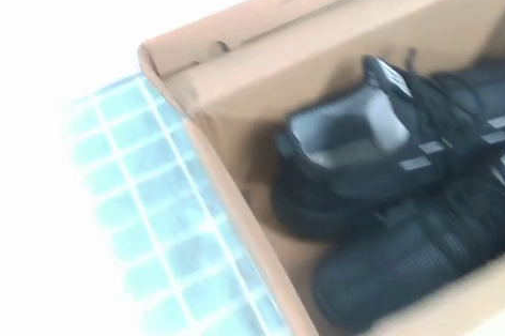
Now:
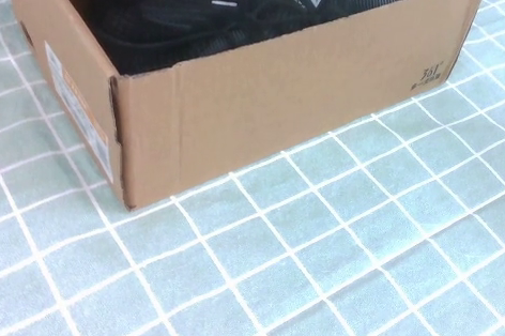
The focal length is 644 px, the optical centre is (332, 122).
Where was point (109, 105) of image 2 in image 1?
out of view
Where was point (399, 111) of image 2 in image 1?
out of view
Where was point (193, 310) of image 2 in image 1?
out of view
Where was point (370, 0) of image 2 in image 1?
out of view
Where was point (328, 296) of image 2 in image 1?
out of view
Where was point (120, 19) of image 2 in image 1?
[311, 195]
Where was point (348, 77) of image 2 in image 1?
out of view
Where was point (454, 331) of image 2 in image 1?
out of view
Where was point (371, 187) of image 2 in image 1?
out of view
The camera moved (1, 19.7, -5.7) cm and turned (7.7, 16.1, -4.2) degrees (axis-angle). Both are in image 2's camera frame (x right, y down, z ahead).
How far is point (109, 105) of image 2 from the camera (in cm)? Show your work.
Match in image 1: out of view, so can't triangulate
Depth ~ 38.3 cm
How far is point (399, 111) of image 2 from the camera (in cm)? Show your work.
Match in image 1: out of view, so can't triangulate
Depth ~ 56.9 cm
